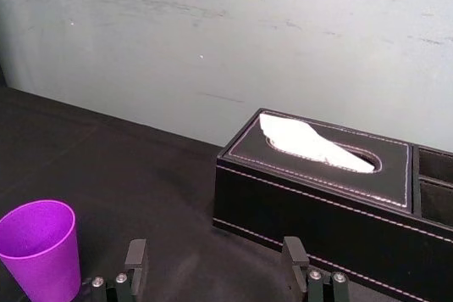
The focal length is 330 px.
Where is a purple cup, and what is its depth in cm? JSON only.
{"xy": [33, 239], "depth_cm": 30.4}
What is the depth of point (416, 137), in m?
0.620
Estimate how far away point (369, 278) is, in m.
0.308
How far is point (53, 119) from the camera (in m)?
0.593
